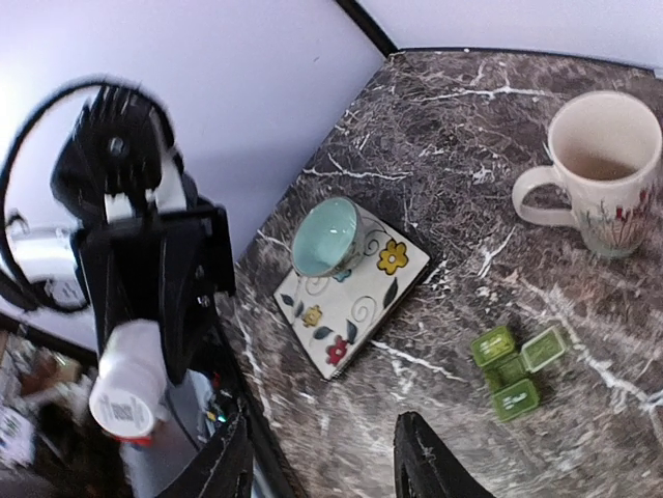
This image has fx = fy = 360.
Which of the white bottle located at <132, 381> and the flower-printed tile located at <335, 313> sits nearer to my fingertips?

the white bottle

